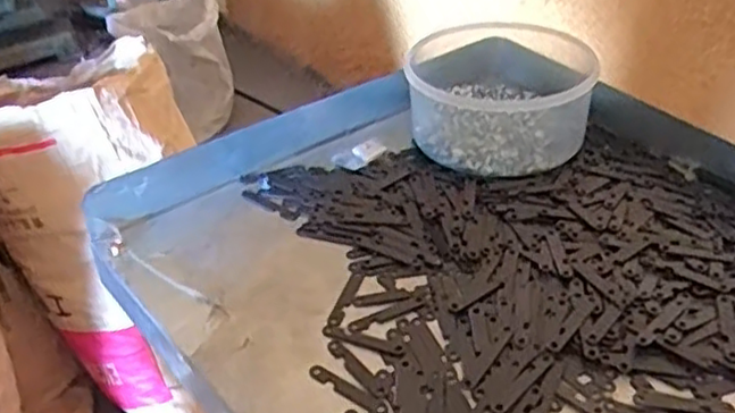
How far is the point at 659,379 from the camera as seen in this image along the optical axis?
414 mm

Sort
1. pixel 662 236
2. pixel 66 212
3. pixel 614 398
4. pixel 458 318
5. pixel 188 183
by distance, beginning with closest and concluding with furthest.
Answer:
1. pixel 614 398
2. pixel 458 318
3. pixel 662 236
4. pixel 188 183
5. pixel 66 212

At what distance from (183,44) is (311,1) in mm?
684

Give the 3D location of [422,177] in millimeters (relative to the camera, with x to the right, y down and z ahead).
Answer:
(42, -22, 580)

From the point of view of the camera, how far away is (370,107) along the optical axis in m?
0.638

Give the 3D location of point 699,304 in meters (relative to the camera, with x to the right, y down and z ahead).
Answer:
(0.200, 0.059, 0.452)

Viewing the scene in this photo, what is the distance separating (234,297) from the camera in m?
0.481

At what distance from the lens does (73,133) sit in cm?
115.6

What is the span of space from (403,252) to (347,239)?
0.042 metres

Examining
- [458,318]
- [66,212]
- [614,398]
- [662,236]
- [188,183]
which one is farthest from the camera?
[66,212]

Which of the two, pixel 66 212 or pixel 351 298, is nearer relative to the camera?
pixel 351 298

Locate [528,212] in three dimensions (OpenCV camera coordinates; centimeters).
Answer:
(11.5, 0.4, 53.8)

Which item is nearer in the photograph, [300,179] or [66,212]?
[300,179]

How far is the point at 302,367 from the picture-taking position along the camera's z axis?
431 millimetres

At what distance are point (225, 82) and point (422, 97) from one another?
1856 millimetres

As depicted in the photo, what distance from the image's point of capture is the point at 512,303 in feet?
1.518

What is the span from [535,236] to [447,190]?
0.082 m

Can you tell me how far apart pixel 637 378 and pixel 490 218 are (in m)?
0.161

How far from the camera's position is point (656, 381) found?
413 millimetres

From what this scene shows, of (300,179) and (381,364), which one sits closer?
(381,364)

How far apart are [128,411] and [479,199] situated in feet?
3.379

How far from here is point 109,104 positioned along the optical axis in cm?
115.6

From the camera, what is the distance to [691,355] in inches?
16.63
